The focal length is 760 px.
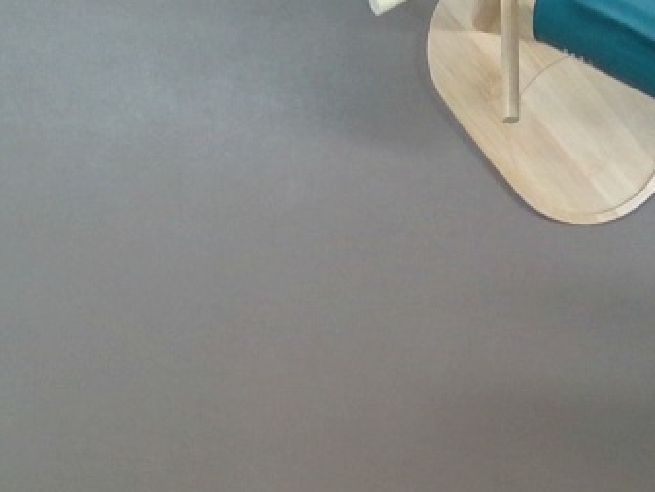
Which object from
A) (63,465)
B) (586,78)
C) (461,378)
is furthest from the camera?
(63,465)

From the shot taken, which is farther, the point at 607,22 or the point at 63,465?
the point at 63,465

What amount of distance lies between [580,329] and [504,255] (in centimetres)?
8.7

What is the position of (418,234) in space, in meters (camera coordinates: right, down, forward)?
(0.073, -0.009, 0.598)

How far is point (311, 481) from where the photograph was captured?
62.7 cm

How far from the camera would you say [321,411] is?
0.620 meters

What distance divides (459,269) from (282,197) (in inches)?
5.95

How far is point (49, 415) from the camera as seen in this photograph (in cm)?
64.4

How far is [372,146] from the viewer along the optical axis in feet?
1.953

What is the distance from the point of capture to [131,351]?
2.070ft

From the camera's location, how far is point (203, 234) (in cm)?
61.5

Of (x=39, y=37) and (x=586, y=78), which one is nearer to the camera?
(x=586, y=78)

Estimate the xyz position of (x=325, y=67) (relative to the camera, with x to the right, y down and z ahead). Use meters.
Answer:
(0.000, -0.135, 0.593)

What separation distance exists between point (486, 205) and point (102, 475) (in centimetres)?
39.6

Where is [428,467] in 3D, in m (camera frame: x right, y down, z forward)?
(0.085, 0.187, 0.616)

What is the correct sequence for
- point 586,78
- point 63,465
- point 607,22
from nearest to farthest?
1. point 607,22
2. point 586,78
3. point 63,465

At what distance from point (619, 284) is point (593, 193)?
0.078 m

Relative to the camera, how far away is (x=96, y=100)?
2.009 feet

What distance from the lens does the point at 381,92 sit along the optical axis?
1.938ft

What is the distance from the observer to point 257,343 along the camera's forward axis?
2.033 feet

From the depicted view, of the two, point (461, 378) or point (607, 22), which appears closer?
point (607, 22)

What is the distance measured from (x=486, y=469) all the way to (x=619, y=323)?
0.535ft

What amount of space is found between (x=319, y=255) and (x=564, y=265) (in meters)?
0.195
